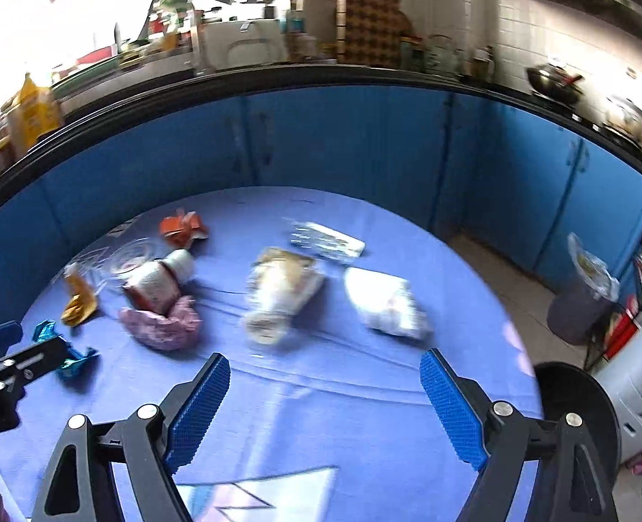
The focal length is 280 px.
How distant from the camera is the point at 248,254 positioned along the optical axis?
0.288 meters

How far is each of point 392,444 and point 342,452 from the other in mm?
32

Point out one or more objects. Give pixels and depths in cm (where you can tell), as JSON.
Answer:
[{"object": "black bin", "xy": [573, 405]}, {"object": "white packet", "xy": [279, 292], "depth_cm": 19.6}, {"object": "grey lined bin", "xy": [583, 296]}, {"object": "white tissue", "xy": [387, 305], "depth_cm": 19.7}]

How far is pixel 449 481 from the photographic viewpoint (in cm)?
11.6

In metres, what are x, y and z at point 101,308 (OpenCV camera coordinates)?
(-0.237, 0.047, 0.228)

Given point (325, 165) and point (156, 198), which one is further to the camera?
point (325, 165)

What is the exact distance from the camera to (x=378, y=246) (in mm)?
294

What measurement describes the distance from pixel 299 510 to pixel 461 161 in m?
1.205

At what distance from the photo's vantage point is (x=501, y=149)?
0.970m

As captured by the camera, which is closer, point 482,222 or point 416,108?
point 416,108

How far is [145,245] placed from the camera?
29.3 centimetres

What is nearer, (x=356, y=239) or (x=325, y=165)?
(x=356, y=239)

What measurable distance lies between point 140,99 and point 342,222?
37.5 centimetres

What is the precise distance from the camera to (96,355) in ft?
0.604

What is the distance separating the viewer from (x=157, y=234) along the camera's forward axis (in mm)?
328

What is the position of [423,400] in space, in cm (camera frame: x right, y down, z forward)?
(6.9, 9.4, 16.2)

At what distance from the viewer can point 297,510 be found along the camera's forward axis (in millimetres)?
110

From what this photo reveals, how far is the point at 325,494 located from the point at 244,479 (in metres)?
0.049
